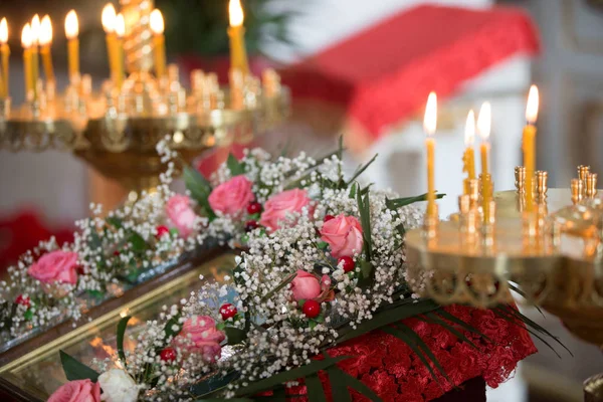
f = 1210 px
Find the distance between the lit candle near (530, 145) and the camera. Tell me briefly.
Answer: About 98.1 cm.
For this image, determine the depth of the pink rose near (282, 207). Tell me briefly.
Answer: 134.4 cm, roughly.
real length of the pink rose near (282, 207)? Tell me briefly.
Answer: Best guess, 6.3 cm.
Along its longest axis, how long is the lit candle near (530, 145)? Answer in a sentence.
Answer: It's about 10.2 cm long.
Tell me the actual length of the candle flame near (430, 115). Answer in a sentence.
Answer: I'd put the candle flame near (430, 115) at 3.7 cm.
